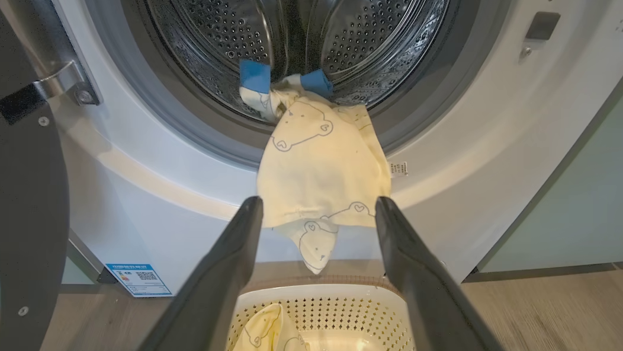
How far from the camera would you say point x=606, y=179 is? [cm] In camera coordinates, point x=606, y=179 has a depth of 34.3 cm.
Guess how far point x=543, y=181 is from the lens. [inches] In this image, the depth of point x=543, y=181 is roughly 13.4 in.
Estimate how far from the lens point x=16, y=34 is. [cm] Point x=16, y=34 lies at roughly 19.3 cm from the camera.
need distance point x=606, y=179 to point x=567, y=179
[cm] Taking depth into account, point x=606, y=179 and point x=567, y=179 are 5.9 cm apart.
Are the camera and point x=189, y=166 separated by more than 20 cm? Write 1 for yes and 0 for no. 1
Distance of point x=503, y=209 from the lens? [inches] Point x=503, y=209 appears at a camera distance of 14.8 in.
